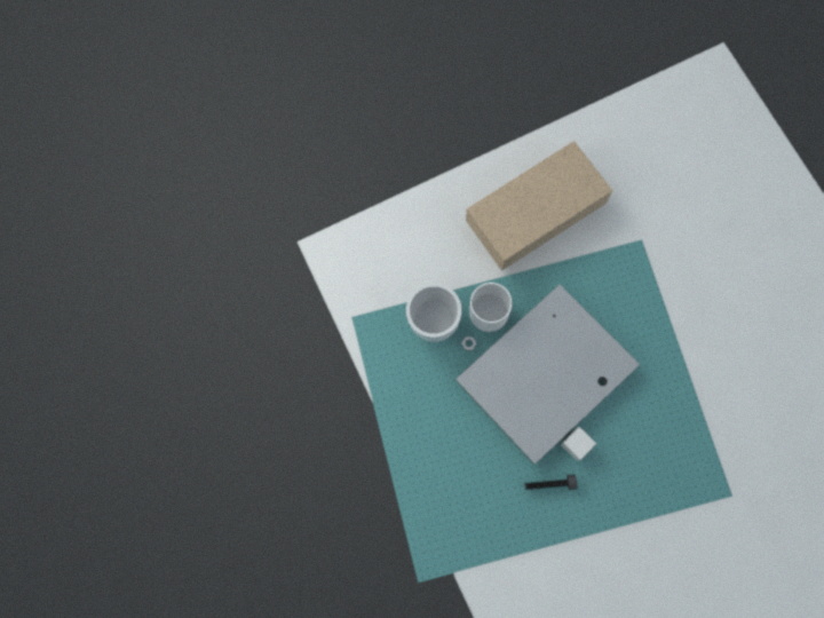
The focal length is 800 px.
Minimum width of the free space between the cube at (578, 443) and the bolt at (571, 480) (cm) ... 2
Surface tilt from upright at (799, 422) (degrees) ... 90
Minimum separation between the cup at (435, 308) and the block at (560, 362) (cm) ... 5
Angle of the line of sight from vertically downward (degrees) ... 14
